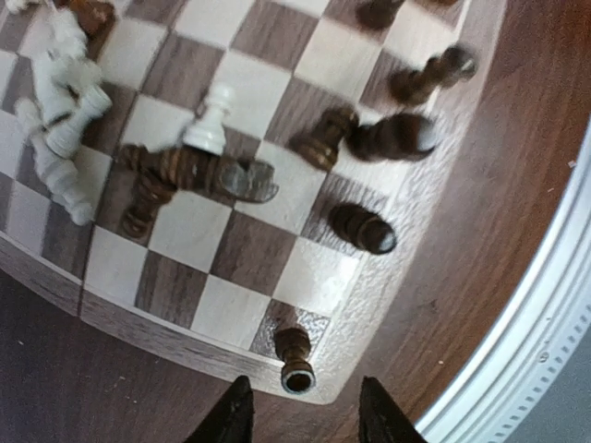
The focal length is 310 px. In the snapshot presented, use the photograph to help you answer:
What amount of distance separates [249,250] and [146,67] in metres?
0.092

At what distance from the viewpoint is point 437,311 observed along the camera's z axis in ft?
0.574

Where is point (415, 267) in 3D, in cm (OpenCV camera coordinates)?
(6.2, 2.1, 16.7)

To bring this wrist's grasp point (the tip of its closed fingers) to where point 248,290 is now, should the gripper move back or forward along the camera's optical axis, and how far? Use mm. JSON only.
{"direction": "forward", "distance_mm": 41}

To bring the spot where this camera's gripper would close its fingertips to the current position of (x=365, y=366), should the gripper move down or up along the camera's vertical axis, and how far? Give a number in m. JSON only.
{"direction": "down", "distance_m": 0.031}

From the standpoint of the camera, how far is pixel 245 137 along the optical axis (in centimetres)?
12.1

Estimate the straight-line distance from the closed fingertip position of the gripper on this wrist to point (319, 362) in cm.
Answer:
5.4

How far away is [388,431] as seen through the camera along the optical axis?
0.062m

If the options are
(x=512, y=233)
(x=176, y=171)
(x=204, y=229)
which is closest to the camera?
(x=176, y=171)

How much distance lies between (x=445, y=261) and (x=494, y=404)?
0.153m

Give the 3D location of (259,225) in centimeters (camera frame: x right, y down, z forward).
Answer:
(-1.8, -0.2, 12.9)

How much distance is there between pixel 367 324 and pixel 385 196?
0.202ft

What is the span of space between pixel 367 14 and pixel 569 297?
253mm

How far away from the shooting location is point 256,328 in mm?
138

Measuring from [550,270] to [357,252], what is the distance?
0.167 metres

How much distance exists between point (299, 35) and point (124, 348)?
194 mm

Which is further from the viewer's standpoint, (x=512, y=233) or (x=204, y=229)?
(x=512, y=233)

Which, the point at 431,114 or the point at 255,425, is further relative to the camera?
the point at 255,425

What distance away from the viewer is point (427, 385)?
0.187 m

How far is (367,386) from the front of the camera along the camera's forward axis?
0.278ft

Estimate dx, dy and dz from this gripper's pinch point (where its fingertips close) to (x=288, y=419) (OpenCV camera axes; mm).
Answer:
(-11, 72, 87)

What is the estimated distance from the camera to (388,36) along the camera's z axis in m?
0.118

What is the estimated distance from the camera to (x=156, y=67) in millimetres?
110

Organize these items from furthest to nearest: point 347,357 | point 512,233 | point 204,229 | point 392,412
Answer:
point 512,233 → point 347,357 → point 204,229 → point 392,412

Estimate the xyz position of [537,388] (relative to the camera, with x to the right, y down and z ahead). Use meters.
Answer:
(0.213, 0.144, 0.203)

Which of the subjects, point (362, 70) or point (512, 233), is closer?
point (362, 70)

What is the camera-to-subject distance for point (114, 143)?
0.114 metres
